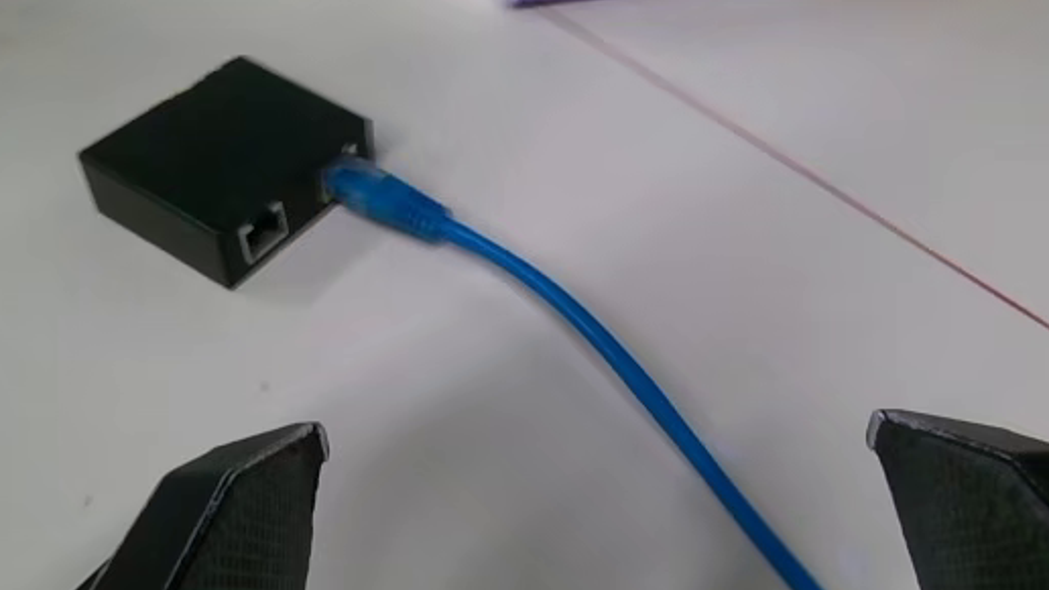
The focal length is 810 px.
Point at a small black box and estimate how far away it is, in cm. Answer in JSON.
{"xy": [210, 178], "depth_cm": 18.6}
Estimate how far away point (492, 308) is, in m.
0.196
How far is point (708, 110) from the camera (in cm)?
25.8
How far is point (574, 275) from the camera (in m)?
0.205
